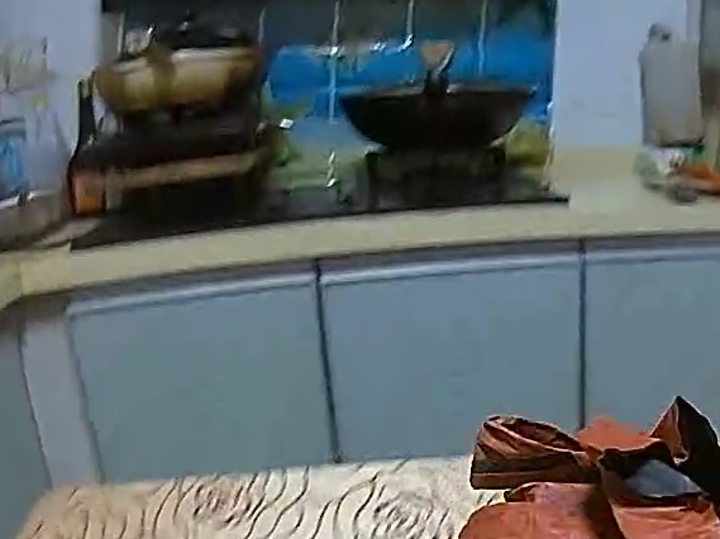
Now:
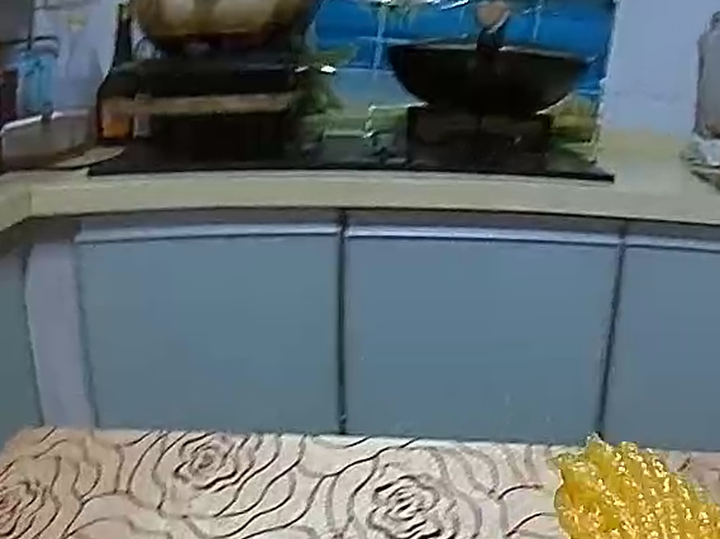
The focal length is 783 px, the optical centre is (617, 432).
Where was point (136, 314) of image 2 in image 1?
[131, 377]
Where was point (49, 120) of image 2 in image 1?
[26, 201]
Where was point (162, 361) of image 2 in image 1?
[161, 419]
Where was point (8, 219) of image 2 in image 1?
[1, 301]
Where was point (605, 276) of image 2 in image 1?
[570, 293]
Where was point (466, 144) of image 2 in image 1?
[425, 182]
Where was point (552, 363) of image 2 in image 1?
[529, 381]
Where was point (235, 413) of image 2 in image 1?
[238, 456]
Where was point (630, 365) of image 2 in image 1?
[604, 374]
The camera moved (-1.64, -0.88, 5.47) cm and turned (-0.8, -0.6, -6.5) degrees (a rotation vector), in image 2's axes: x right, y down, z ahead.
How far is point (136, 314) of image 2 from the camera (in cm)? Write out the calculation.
Same point in image 1: (131, 377)
Lens distortion: too large to triangulate
Estimated depth ≈ 86.0 cm
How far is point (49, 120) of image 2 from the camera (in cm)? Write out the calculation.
Same point in image 1: (26, 201)
Lens distortion: too large to triangulate
Estimated depth ≈ 89.9 cm
